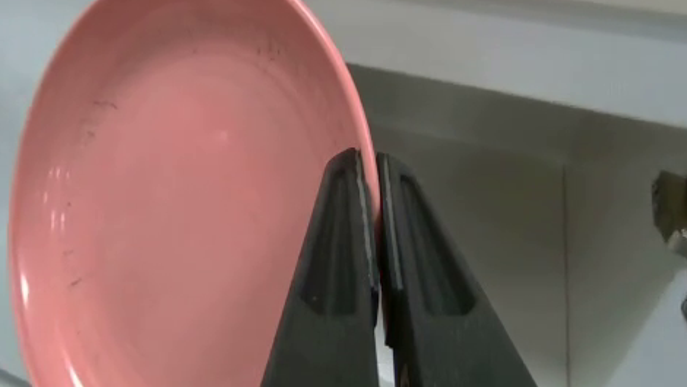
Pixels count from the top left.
So is the spot at pixel (x=215, y=203) further from the camera than 3in, would you say?
1. Yes 2. No
1. Yes
Distance from camera: which is greater, the spot at pixel (x=547, y=89) or the spot at pixel (x=158, y=247)?
1. the spot at pixel (x=547, y=89) 2. the spot at pixel (x=158, y=247)
1. the spot at pixel (x=547, y=89)
Tell me how far into the scene the spot at pixel (x=243, y=253) sits, measured from the camera.
1. 6.5in 2. 13.5in
1. 6.5in
